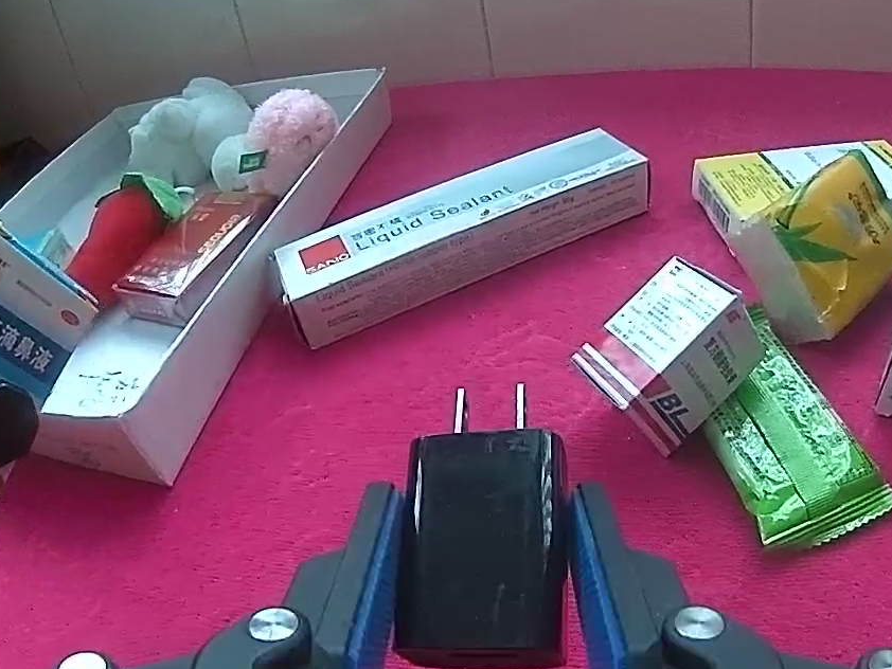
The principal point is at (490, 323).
- Estimate where the pink plush ball is relative to the camera in 3D, returning x, y, z in millimetres with axes x right, y down, z forward.
= -95, -106, 306
- How many millimetres is the black plug adapter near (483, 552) from the camera along each axis? The axes are x right, y down, z forward; give signed x, y, z.
= 0, 38, 108
